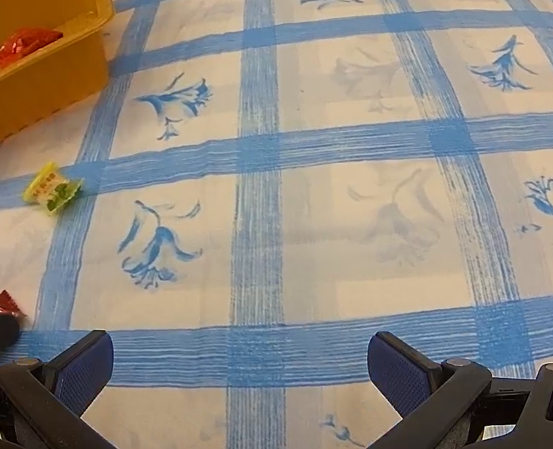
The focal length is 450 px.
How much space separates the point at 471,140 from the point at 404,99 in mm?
50

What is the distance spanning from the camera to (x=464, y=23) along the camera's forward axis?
0.989ft

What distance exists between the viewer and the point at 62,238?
0.248 meters

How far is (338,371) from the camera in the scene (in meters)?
0.184

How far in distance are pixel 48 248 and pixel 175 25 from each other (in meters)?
0.224

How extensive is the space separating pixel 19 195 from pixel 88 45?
11.5 centimetres

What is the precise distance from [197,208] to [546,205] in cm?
18.8

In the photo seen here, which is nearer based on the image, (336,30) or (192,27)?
(336,30)

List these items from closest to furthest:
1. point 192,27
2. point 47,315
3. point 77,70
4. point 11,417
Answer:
point 11,417, point 47,315, point 77,70, point 192,27

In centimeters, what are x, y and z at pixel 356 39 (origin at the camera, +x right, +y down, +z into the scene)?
(5.9, -13.2, 30.5)

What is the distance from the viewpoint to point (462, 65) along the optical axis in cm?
27.5

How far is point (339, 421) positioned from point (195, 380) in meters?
0.065

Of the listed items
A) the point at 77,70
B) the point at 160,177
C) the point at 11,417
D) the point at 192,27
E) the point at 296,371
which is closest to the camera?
the point at 11,417

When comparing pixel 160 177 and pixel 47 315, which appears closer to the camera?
pixel 47 315

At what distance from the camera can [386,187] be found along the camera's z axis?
23.1cm

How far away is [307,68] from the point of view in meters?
0.294

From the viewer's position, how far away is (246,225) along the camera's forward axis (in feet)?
0.761

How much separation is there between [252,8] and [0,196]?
0.822 feet

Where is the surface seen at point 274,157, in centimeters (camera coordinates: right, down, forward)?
(-0.1, -3.7, 25.4)

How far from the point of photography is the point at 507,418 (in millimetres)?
81

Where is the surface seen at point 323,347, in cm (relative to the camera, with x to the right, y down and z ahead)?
(2.1, 5.3, 19.1)

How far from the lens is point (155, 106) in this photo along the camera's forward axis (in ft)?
0.981

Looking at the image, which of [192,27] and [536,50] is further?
[192,27]
